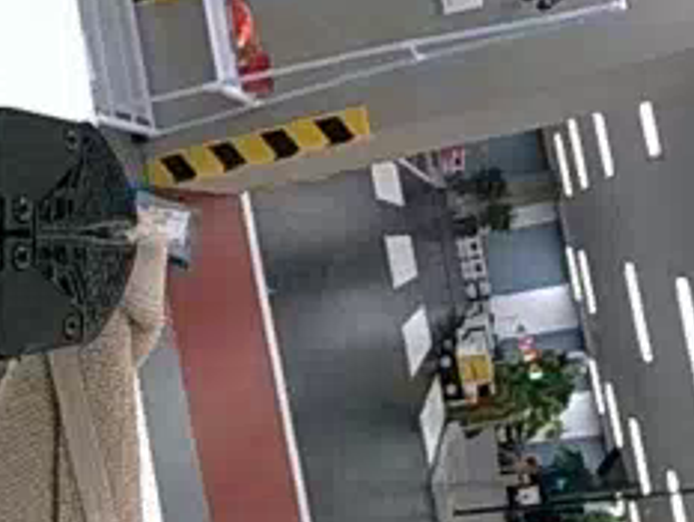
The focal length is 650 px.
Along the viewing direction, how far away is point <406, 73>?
1.98 metres
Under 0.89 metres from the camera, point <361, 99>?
no
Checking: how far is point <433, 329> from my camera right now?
8.68 metres
